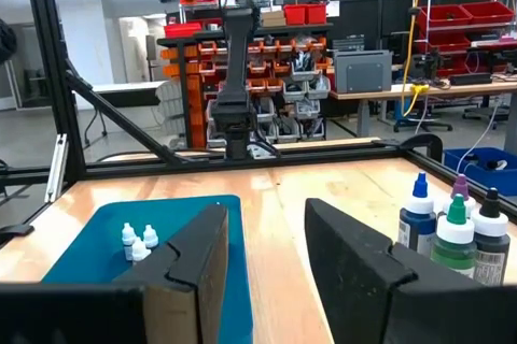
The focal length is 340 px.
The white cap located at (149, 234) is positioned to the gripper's left.
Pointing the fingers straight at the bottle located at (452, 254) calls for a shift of 17.7 cm right and 13.0 cm down.
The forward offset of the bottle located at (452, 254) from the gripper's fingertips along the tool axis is 14.9 cm.
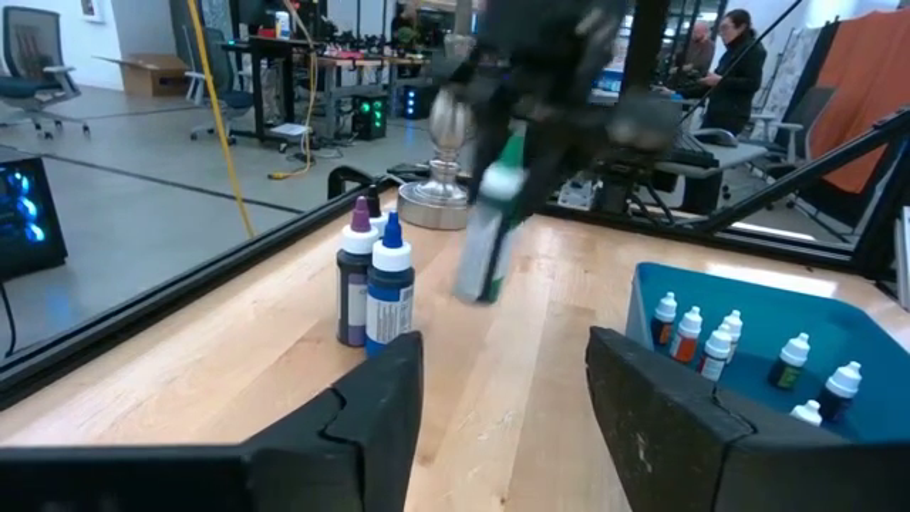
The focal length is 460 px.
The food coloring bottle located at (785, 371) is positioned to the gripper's right.
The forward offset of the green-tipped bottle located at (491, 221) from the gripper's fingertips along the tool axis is 18.7 cm.
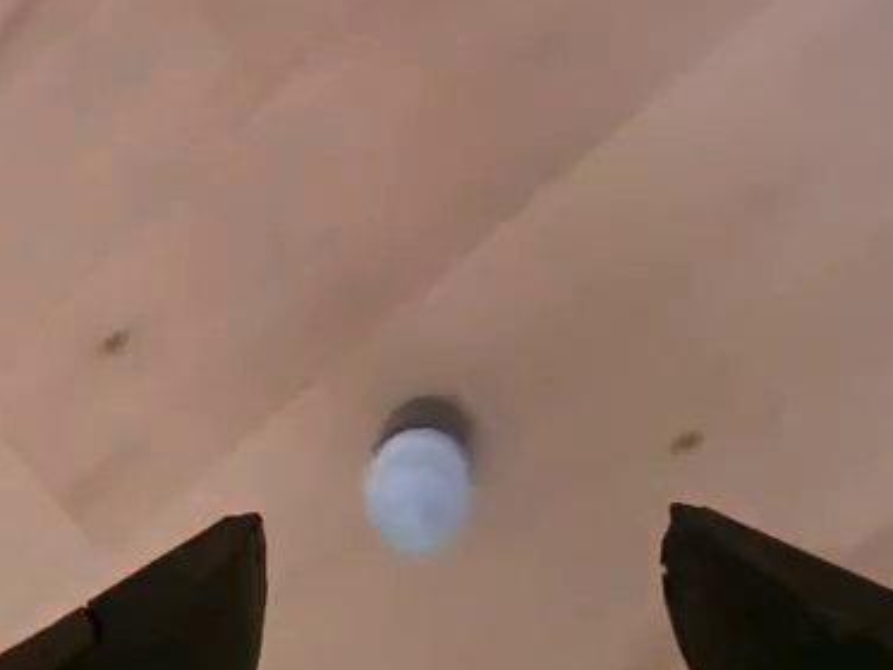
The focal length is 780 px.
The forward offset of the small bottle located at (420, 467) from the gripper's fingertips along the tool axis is 2.9 cm.
